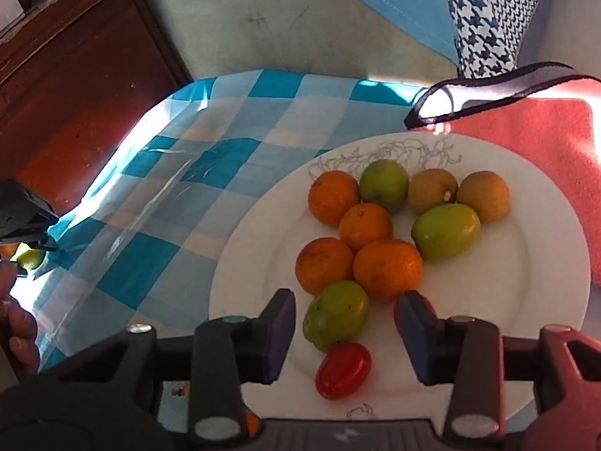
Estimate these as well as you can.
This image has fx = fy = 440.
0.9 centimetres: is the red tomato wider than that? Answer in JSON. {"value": true}
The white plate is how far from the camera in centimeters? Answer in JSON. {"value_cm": 19.6}
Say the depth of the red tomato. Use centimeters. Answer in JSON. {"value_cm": 18.1}
